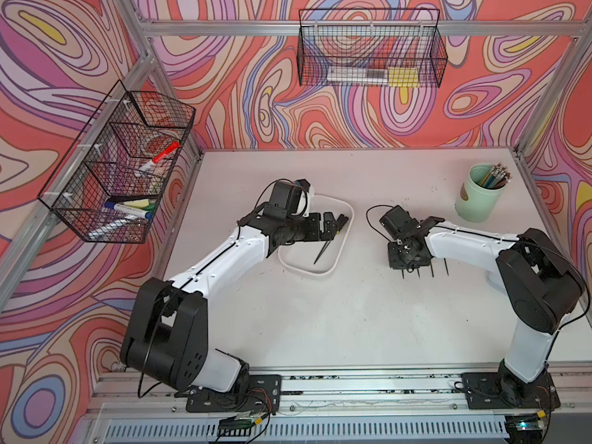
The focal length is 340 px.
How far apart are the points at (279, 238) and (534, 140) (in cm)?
100.3
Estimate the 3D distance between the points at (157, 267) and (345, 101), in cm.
76.6
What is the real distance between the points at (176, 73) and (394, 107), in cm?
68.8
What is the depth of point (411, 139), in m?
1.24
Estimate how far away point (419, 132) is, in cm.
121.9
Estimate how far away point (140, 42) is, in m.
0.92
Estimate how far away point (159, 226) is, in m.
1.03
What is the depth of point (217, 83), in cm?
106.7
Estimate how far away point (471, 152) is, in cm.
126.0
